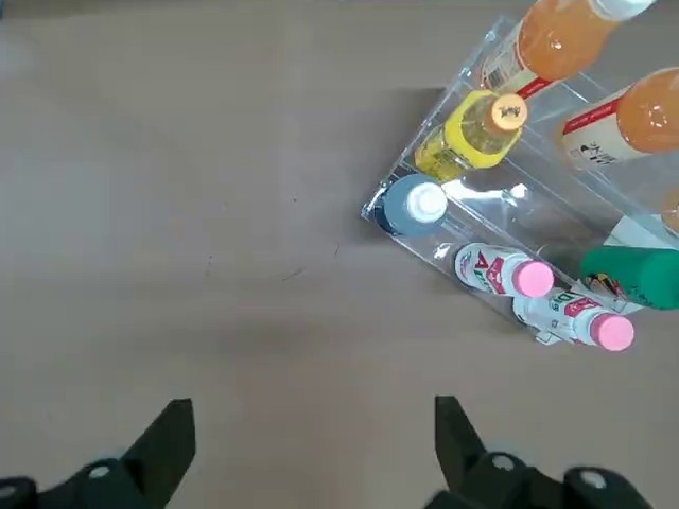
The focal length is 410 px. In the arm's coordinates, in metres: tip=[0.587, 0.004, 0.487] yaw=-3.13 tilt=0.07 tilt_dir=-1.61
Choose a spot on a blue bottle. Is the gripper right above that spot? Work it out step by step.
Blue bottle: at (411, 207)
Where the gripper would land: (335, 276)
Error right in the image: about 0.078 m
Error up in the image: about 0.090 m
Image right, in the arm's axes = (cos(yaw), sin(yaw)) = (cos(-3.13), sin(-3.13)) = (-1.000, -0.012)
Image up, in the arm's axes = (-sin(yaw), cos(yaw)) = (0.012, -1.000)
Move = error right * image right + error up * image up = 0.078 * (-1.000, -0.012) + 0.090 * (0.012, -1.000) = (-0.077, -0.091) m
Goal = tip + move = (0.587, 0.004) + (-0.077, -0.091) = (0.510, -0.087) m
Distance to move = sqrt((-0.077)^2 + (-0.091)^2) = 0.119 m
Lined up (within 0.02 m)? 0.119 >= 0.02, so no
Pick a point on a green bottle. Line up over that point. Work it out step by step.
Green bottle: at (638, 275)
Where the gripper would land: (335, 276)
Error right in the image: about 0.325 m
Error up in the image: about 0.018 m
Image right, in the arm's axes = (cos(yaw), sin(yaw)) = (cos(-3.13), sin(-3.13)) = (-1.000, -0.012)
Image up, in the arm's axes = (-sin(yaw), cos(yaw)) = (0.012, -1.000)
Move = error right * image right + error up * image up = 0.325 * (-1.000, -0.012) + 0.018 * (0.012, -1.000) = (-0.325, -0.022) m
Goal = tip + move = (0.587, 0.004) + (-0.325, -0.022) = (0.262, -0.018) m
Distance to move = sqrt((-0.325)^2 + (-0.022)^2) = 0.326 m
Lined up before the move (within 0.02 m)? 0.326 >= 0.02, so no
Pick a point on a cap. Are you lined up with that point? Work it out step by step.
Cap: at (534, 276)
Where the gripper would land: (335, 276)
Error right in the image: about 0.214 m
Error up in the image: about 0.018 m
Image right, in the arm's axes = (cos(yaw), sin(yaw)) = (cos(-3.13), sin(-3.13)) = (-1.000, -0.012)
Image up, in the arm's axes = (-sin(yaw), cos(yaw)) = (0.012, -1.000)
Move = error right * image right + error up * image up = 0.214 * (-1.000, -0.012) + 0.018 * (0.012, -1.000) = (-0.214, -0.021) m
Goal = tip + move = (0.587, 0.004) + (-0.214, -0.021) = (0.373, -0.017) m
Distance to move = sqrt((-0.214)^2 + (-0.021)^2) = 0.215 m
Lined up (within 0.02 m)? 0.215 >= 0.02, so no
